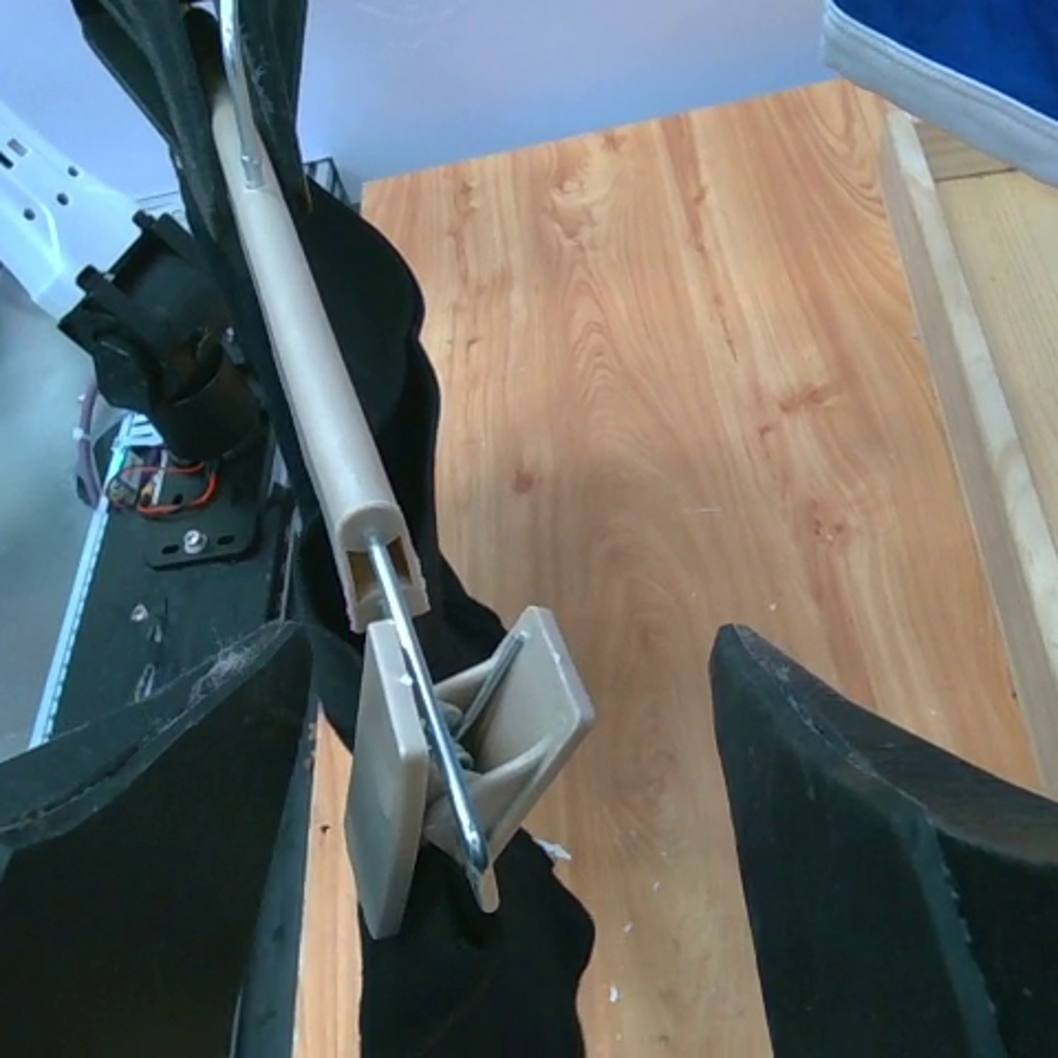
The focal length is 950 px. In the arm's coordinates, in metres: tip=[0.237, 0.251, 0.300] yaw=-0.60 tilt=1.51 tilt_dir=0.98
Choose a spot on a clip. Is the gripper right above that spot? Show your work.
Clip: pixel (512, 704)
Where the gripper would land: (508, 647)
Offset right in the image: about 0.001 m
Offset up in the image: about -0.010 m
Image right, in the arm's axes = (cos(yaw), sin(yaw)) = (cos(-0.60), sin(-0.60)) = (0.825, -0.565)
Image up, in the arm's axes = (-sin(yaw), cos(yaw)) = (0.565, 0.825)
Move = offset right * image right + offset up * image up = 0.001 * (0.825, -0.565) + (-0.010) * (0.565, 0.825) = (-0.005, -0.009) m
New position = tip + move = (0.237, 0.251) + (-0.005, -0.009) = (0.232, 0.242) m
Length of the move = sqrt((-0.005)^2 + (-0.009)^2) = 0.010 m
Lined up (within 0.02 m)? 0.010 < 0.02, so yes
